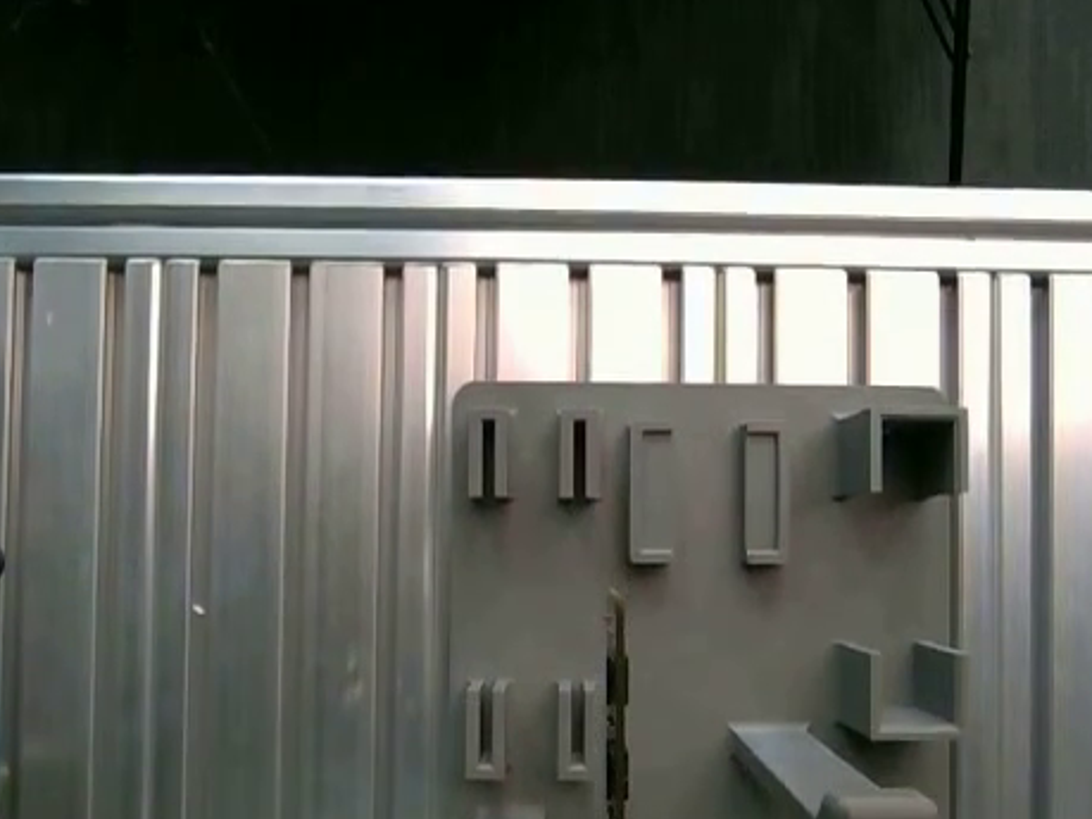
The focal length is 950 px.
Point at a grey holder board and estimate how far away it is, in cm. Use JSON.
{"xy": [750, 565], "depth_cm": 39.1}
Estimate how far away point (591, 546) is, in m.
0.391
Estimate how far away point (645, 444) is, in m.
0.383
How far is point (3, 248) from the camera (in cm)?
39.6
